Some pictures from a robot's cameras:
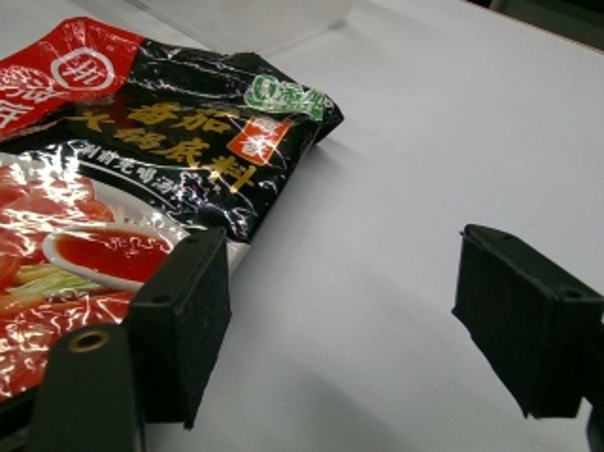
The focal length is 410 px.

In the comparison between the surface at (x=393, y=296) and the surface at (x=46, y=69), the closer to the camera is the surface at (x=393, y=296).
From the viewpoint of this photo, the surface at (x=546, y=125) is 0.26 metres away.
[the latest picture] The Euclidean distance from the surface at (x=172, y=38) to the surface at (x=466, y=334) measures 0.25 metres.
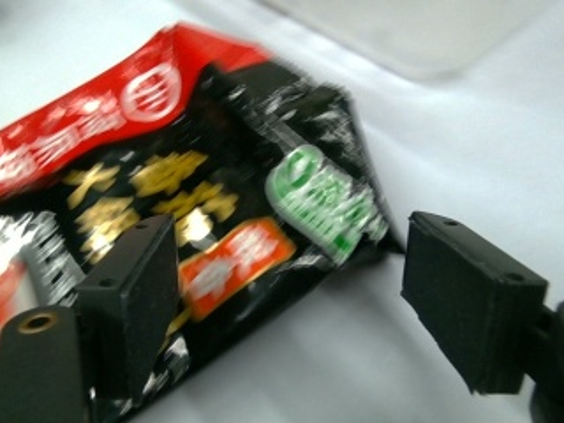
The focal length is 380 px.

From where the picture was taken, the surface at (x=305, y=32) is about 0.20 metres away.
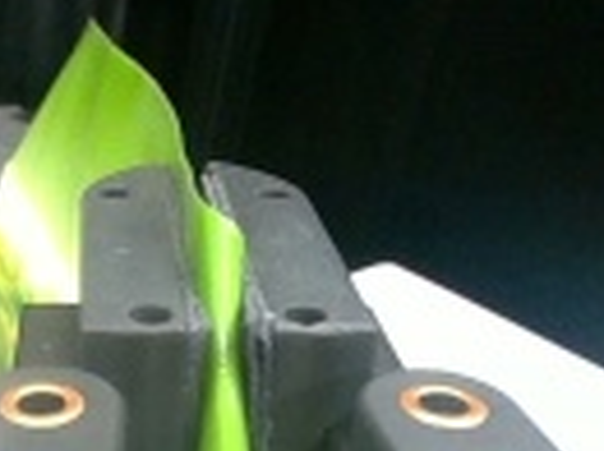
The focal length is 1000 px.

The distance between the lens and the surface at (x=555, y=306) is 1.28 metres.
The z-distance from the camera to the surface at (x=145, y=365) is 0.08 metres.
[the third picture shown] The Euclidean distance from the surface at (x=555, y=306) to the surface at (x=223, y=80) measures 0.53 metres.
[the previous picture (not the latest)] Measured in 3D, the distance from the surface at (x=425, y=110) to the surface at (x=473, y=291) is 0.11 metres.
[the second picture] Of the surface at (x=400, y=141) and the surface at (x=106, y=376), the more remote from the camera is the surface at (x=400, y=141).
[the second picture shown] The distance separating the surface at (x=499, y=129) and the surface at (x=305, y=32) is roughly 0.11 metres.
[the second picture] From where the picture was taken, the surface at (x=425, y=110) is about 0.16 metres away.
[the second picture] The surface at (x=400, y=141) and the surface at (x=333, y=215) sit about 0.06 metres from each other.
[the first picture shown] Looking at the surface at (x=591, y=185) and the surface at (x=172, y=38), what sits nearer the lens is the surface at (x=591, y=185).
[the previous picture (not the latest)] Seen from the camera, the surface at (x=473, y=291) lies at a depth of 0.07 metres.
